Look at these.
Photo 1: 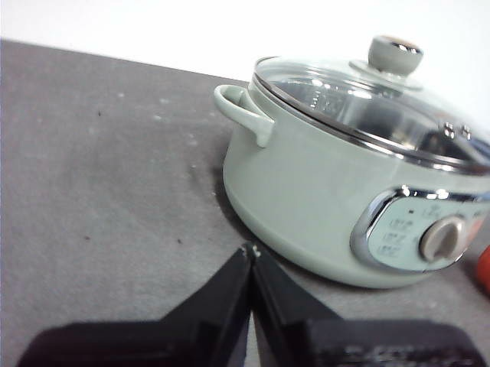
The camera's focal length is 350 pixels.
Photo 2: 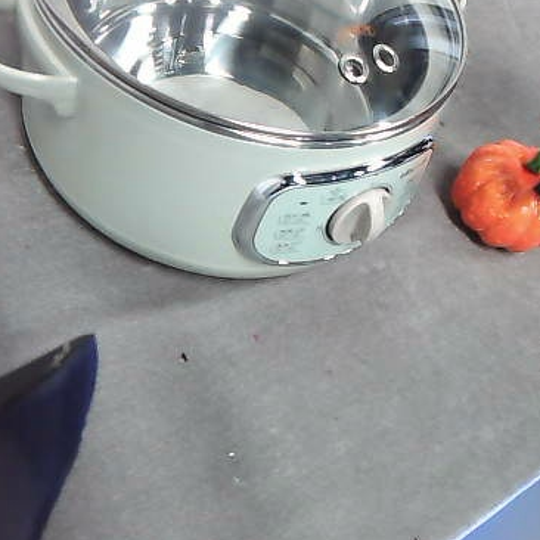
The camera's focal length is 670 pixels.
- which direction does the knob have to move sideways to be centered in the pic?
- Left
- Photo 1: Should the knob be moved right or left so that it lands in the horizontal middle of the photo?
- Left
